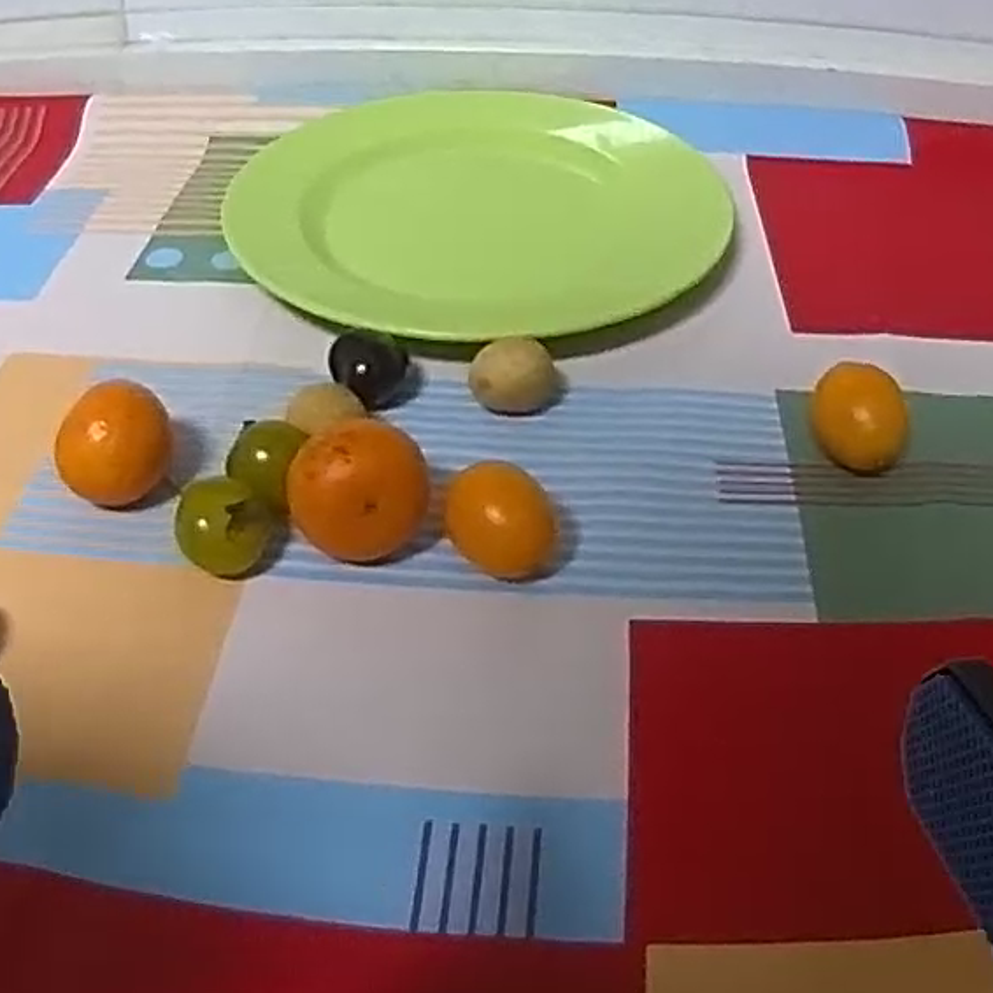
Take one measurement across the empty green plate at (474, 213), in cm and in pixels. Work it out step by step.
Actual size ≈ 21.8 cm
Opposite edges: (221, 219), (737, 219)
Size in the image = 737 - 221 = 516 px
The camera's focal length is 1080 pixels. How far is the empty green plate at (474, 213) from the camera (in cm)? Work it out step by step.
Depth = focal length · actual size / size in the image = 1080 · 21.8 / 516 = 45.6 cm
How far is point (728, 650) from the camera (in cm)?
28.7
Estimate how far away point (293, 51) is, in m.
0.559
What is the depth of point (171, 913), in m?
0.222
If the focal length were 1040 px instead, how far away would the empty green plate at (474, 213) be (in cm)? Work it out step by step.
Depth = focal length · actual size / size in the image = 1040 · 21.8 / 516 = 43.9 cm
